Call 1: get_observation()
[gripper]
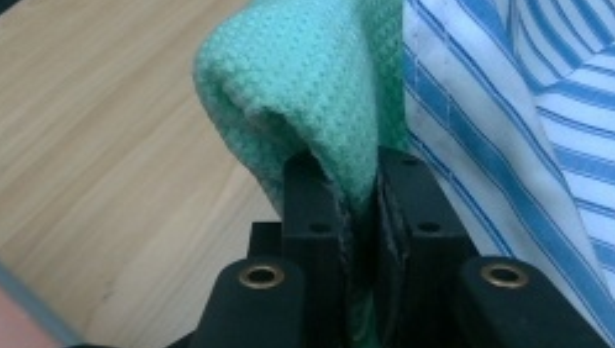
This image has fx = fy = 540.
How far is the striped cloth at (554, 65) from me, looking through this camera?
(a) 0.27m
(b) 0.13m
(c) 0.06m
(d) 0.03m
(b) 0.13m
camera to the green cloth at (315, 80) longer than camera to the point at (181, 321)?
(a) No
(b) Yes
(a) No
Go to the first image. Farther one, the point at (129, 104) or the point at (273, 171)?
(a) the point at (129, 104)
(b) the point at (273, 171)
(a) the point at (129, 104)
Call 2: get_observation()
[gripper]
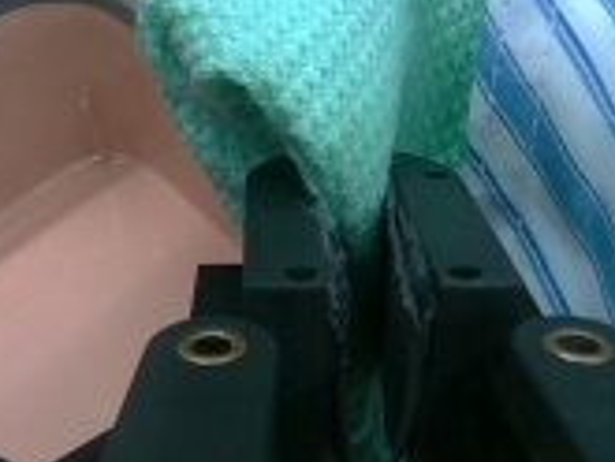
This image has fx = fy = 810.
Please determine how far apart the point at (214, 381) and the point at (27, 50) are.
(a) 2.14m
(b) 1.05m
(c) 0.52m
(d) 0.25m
(d) 0.25m
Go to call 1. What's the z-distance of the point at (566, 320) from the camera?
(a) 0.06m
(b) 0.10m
(a) 0.06m
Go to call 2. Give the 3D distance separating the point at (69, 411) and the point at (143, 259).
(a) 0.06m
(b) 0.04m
(a) 0.06m
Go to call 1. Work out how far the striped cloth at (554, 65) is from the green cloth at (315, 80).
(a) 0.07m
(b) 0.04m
(a) 0.07m
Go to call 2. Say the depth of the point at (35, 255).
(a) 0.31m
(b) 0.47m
(a) 0.31m
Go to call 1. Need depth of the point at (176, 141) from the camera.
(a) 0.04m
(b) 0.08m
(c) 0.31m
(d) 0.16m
(c) 0.31m
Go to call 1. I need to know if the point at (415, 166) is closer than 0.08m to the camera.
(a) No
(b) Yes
(a) No
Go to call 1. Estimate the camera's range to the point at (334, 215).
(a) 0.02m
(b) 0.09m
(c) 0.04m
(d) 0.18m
(b) 0.09m
